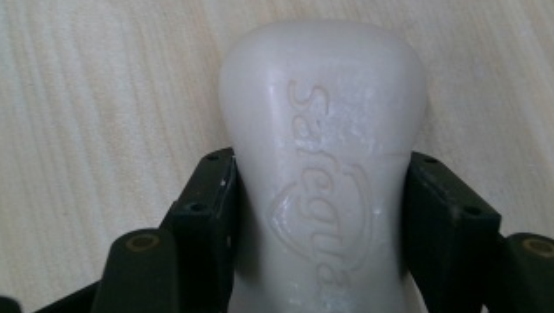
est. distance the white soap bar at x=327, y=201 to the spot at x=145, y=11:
8.3 centimeters
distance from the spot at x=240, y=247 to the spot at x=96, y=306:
3.4 centimeters
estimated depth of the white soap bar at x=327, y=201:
7.1 centimeters
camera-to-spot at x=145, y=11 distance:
11.4 centimeters
